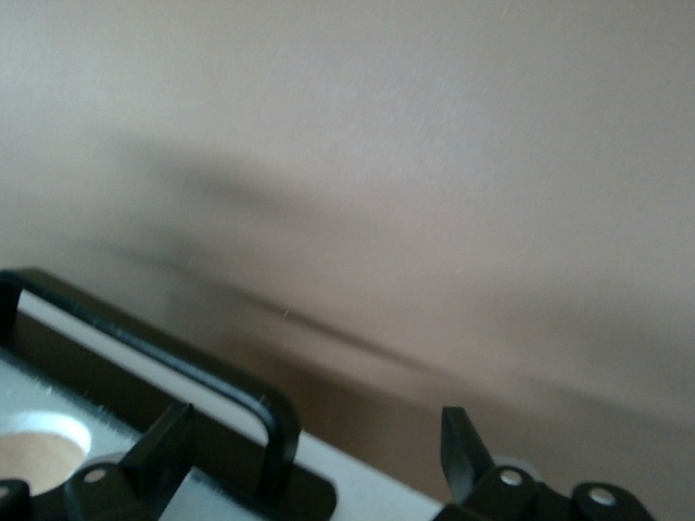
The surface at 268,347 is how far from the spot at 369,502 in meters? 0.178 m
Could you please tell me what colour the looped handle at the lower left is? The looped handle is black.
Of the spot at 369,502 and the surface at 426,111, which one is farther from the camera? The surface at 426,111
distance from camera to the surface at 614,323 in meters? 0.237 m
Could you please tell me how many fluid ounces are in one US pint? 16 US fluid ounces.
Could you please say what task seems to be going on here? No clear task can be made out, as the view only shows the gripper's black parts near a pale object with a black handle, against a plain surface.
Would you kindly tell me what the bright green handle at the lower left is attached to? The handle is black, not green; it's on a pale object.
